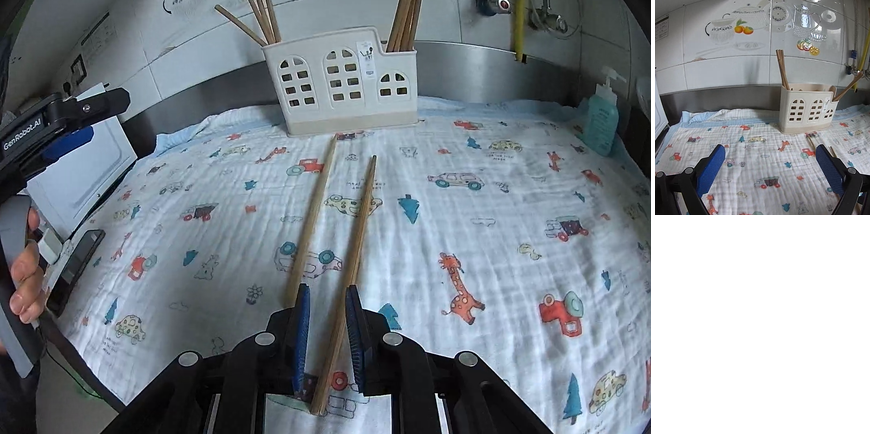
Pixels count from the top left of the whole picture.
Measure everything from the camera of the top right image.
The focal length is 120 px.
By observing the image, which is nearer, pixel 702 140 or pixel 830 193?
pixel 830 193

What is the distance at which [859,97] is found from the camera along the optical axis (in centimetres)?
49.5

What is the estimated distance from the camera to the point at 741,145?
0.313m

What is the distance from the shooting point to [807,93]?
296 mm

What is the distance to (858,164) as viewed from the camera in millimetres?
218

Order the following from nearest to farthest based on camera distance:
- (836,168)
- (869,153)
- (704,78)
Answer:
1. (836,168)
2. (869,153)
3. (704,78)

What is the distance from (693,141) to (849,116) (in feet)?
2.072

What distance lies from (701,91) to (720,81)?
0.083 metres

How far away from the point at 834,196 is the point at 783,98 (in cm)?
27.8

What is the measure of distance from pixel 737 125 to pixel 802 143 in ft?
0.714

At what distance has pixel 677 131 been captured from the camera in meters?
0.343

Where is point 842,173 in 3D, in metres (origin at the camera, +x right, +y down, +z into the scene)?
(0.055, 0.046, 0.059)

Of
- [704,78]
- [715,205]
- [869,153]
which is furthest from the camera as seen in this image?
[704,78]

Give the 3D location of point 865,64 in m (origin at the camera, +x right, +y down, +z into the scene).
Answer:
(0.516, -0.231, 0.406)

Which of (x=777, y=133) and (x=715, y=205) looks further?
(x=777, y=133)

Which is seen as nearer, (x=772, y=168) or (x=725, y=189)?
(x=725, y=189)

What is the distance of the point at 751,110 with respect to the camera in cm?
43.2

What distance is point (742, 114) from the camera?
16.54 inches

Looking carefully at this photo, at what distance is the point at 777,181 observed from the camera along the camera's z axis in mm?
214

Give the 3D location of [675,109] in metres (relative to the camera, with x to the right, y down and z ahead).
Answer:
(-0.379, 0.006, 0.412)

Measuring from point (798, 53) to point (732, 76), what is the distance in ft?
0.847

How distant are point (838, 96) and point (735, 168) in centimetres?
35.0

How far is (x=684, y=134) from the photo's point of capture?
1.094ft
